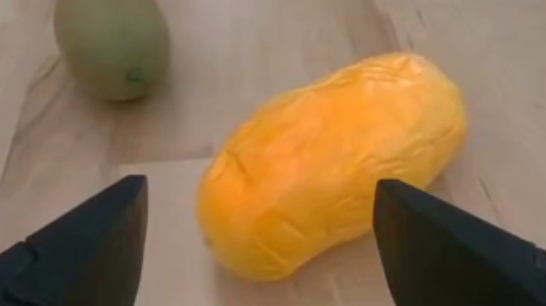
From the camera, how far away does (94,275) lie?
73 millimetres

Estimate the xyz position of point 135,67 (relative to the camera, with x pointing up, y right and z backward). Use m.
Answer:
(0.037, -0.059, -0.226)

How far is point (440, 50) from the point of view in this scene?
0.272m

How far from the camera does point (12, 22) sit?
0.297 m

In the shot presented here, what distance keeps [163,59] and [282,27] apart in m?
0.076

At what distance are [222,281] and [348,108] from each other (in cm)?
7.5

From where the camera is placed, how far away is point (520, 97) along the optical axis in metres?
0.250

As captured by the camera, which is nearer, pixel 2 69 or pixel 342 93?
pixel 342 93

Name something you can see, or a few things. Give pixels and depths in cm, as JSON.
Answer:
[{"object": "yellow oblong fruit", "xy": [333, 185], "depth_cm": 16.8}]

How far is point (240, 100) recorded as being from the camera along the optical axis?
0.252 m

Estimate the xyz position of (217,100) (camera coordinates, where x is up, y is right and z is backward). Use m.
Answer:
(0.025, -0.027, -0.253)

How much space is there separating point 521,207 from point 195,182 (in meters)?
0.125

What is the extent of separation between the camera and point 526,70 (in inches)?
10.27

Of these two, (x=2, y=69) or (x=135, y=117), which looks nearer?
(x=135, y=117)

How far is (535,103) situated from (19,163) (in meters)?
0.230

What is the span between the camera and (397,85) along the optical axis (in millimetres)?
193

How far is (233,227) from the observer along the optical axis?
6.45 inches

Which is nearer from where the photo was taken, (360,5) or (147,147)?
(147,147)
